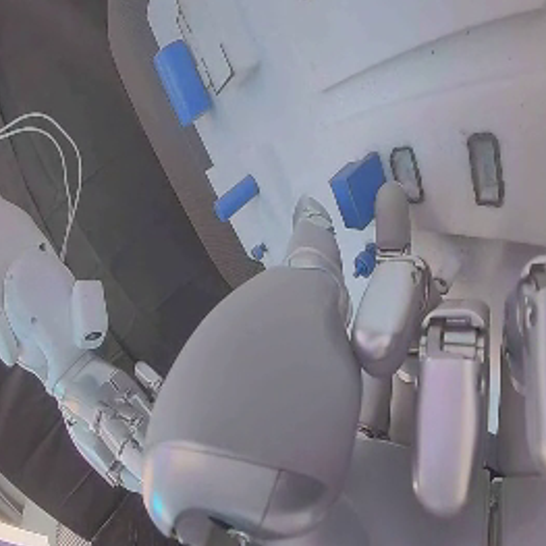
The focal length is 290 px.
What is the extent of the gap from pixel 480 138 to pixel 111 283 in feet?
3.817

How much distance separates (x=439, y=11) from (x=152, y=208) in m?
1.086

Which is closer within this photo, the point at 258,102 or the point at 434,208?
the point at 434,208

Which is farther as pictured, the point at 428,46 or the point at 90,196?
the point at 90,196

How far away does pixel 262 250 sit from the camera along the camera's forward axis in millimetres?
299

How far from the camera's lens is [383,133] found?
0.113 metres

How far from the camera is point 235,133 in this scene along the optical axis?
0.251 m

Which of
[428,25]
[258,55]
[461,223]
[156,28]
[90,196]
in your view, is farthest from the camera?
[90,196]

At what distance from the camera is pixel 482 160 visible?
0.256 feet

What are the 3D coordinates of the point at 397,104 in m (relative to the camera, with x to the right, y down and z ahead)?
(0.050, -0.057, 0.101)

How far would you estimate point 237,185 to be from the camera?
9.10 inches

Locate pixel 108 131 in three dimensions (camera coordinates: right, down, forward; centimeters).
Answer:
(-61.1, -39.6, 91.4)

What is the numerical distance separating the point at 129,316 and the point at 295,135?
106.8 centimetres

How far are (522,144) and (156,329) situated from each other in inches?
46.93

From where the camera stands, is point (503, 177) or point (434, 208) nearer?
point (503, 177)

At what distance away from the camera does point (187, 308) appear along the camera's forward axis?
113.3 centimetres

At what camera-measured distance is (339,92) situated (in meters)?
0.129

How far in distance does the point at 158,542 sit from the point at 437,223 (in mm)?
1155

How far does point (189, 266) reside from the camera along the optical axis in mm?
1108

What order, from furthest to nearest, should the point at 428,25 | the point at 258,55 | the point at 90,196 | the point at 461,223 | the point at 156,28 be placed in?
the point at 90,196
the point at 156,28
the point at 258,55
the point at 461,223
the point at 428,25

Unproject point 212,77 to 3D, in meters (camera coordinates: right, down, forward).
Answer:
(-0.048, -0.112, 0.188)

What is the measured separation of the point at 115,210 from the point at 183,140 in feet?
2.337

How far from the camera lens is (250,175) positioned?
0.777 ft
